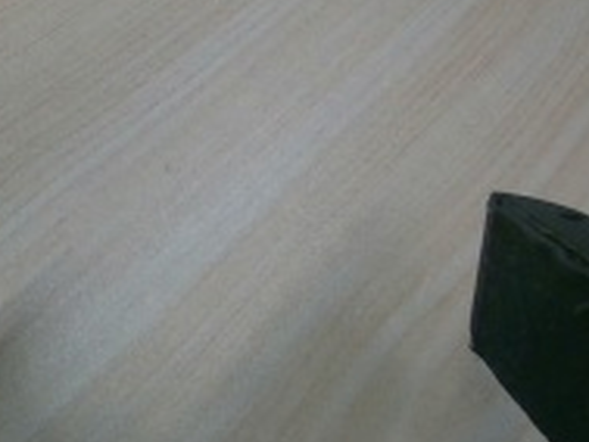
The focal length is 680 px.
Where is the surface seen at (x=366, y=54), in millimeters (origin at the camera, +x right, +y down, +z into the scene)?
(15, -36, 150)

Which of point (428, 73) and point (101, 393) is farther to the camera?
point (428, 73)

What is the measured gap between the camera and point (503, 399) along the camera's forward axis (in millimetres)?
121

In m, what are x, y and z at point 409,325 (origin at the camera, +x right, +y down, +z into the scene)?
(0.019, 0.018, 0.123)

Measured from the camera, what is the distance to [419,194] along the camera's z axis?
13.6 cm

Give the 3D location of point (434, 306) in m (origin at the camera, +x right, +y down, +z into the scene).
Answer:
(0.024, 0.015, 0.126)

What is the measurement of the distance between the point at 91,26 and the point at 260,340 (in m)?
0.08

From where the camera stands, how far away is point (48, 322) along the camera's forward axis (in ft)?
0.36

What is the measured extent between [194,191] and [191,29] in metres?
0.04

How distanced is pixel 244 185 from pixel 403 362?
0.137ft

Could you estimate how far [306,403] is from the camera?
0.370 feet

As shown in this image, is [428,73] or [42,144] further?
[428,73]

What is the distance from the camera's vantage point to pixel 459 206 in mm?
137

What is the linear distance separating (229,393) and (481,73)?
0.09 m

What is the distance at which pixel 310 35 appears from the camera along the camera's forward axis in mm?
150

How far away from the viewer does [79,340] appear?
10.9cm

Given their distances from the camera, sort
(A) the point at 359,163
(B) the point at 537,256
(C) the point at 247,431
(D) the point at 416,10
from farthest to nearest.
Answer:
1. (D) the point at 416,10
2. (A) the point at 359,163
3. (C) the point at 247,431
4. (B) the point at 537,256

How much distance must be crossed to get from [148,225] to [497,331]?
0.06 m

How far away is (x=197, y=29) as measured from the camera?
0.14 m

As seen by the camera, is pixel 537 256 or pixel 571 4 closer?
pixel 537 256

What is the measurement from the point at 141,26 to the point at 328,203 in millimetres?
56

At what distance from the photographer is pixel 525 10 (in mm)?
166

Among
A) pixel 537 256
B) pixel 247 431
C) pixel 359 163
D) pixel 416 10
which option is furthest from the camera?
pixel 416 10
